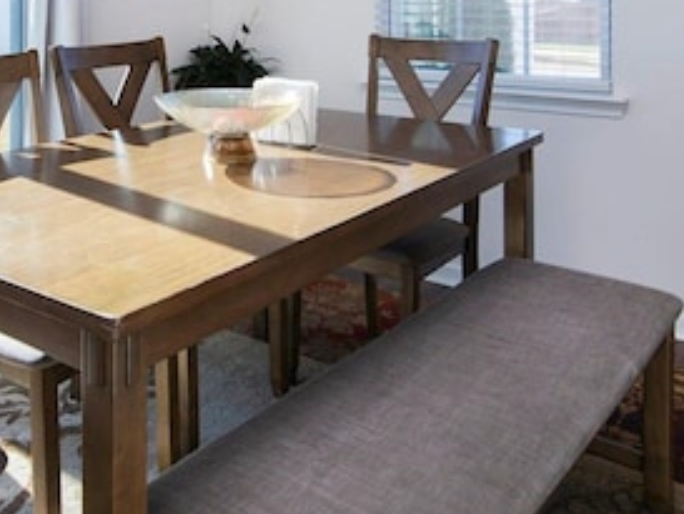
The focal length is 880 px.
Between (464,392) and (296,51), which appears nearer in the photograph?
(464,392)

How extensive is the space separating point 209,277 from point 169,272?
61 millimetres

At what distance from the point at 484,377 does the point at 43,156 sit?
107 centimetres

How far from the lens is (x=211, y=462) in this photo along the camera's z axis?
50.9 inches

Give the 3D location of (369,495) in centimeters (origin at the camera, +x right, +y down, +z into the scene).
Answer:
(3, 32, 122)

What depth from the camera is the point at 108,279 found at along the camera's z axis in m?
1.19

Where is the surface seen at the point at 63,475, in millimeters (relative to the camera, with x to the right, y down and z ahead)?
(-693, 543, 2137)

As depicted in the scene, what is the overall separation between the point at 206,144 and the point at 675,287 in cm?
186

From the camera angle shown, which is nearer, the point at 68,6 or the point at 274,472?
the point at 274,472

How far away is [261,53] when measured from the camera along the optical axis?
3885 mm

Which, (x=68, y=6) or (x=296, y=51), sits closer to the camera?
(x=68, y=6)

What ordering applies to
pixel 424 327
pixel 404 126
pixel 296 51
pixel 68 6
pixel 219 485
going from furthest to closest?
pixel 296 51 → pixel 68 6 → pixel 404 126 → pixel 424 327 → pixel 219 485

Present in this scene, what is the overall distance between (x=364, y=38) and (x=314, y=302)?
1095mm

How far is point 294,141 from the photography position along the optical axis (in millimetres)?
2182

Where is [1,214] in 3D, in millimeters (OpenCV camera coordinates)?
(-594, -73, 1466)

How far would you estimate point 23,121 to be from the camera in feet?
10.3

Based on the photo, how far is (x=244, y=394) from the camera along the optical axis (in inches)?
104

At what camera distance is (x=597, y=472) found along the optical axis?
92.3 inches

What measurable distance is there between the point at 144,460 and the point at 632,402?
1.92 m

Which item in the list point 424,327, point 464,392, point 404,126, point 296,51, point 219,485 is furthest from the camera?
point 296,51

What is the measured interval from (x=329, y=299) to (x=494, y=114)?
95 cm

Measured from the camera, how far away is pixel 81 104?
9.31 ft

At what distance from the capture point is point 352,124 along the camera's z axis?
2.53 meters
